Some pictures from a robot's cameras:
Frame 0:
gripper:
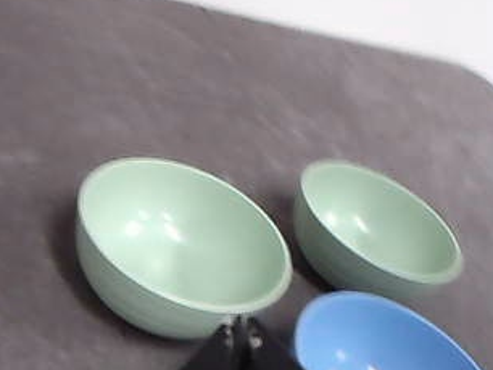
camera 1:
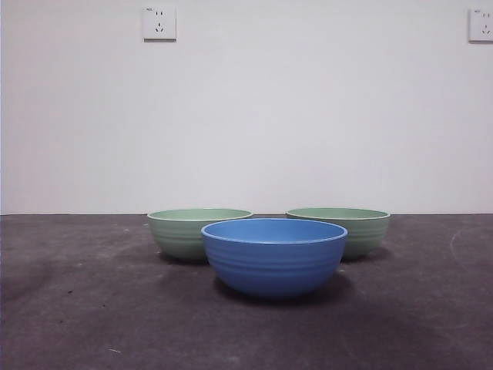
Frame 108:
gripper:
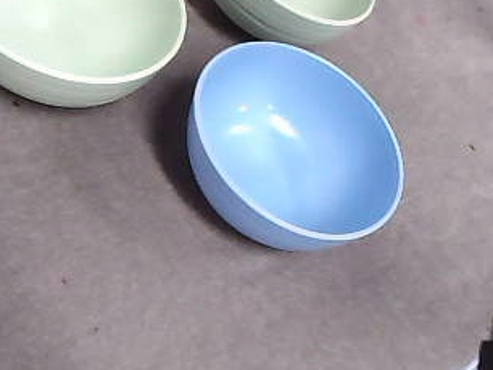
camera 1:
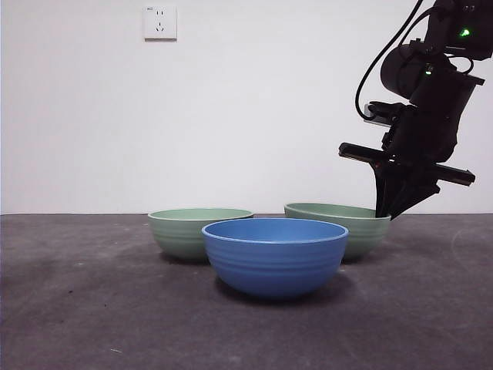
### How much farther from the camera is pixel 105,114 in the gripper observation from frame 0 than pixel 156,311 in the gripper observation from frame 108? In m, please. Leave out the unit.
0.239

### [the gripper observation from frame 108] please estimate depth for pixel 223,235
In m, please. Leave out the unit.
0.429

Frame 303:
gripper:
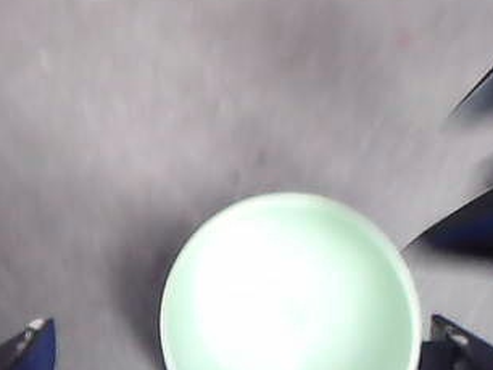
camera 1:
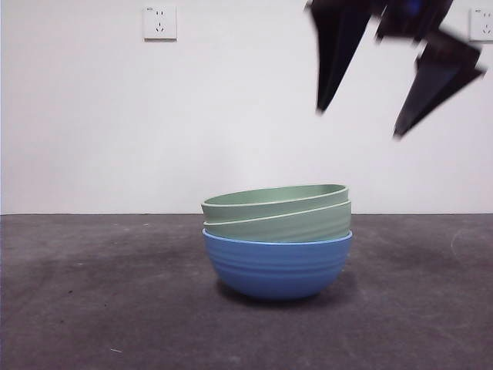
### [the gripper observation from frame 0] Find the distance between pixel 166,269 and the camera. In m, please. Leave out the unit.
0.479

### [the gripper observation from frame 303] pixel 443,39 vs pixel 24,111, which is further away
pixel 443,39

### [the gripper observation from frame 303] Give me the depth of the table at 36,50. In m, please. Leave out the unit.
0.535

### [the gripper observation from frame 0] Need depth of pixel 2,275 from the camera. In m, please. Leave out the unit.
0.426

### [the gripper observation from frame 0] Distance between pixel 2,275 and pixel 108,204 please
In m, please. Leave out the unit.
0.076

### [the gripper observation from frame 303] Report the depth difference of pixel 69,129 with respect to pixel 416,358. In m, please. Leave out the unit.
0.125

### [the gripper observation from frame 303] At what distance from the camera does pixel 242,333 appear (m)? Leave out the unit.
0.459

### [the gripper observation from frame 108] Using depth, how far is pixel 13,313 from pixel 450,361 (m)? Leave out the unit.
0.263

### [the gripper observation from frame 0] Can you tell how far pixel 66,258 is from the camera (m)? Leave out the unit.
0.462

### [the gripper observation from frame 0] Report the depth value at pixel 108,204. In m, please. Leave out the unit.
0.458

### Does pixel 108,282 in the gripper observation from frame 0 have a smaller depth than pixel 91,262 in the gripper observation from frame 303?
Yes

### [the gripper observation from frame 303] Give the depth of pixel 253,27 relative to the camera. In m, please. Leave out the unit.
0.572

